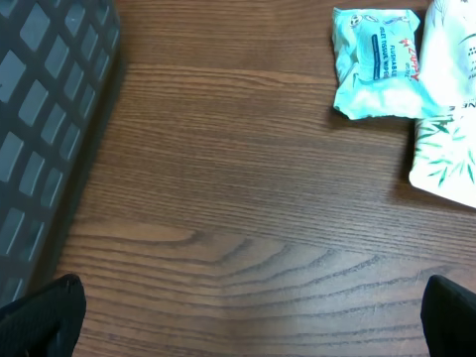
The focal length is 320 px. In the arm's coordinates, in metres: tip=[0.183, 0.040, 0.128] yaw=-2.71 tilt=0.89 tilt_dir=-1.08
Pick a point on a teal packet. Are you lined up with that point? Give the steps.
Teal packet: at (380, 89)
Going straight down, the gripper lands at: (262, 312)
Error right in the image ~ 0.094 m
Error up in the image ~ 0.159 m
Image right, in the arm's axes = (cos(yaw), sin(yaw)) = (cos(-2.71), sin(-2.71)) = (-0.908, -0.418)
Image up, in the arm's axes = (-sin(yaw), cos(yaw)) = (0.418, -0.908)
Move = error right * image right + error up * image up = 0.094 * (-0.908, -0.418) + 0.159 * (0.418, -0.908) = (-0.019, -0.184) m
New position = tip + move = (0.183, 0.040) + (-0.019, -0.184) = (0.164, -0.144) m
Distance to move = sqrt((-0.019)**2 + (-0.184)**2) = 0.185 m
Lined up (within 0.02 m)? 0.185 >= 0.02, so no
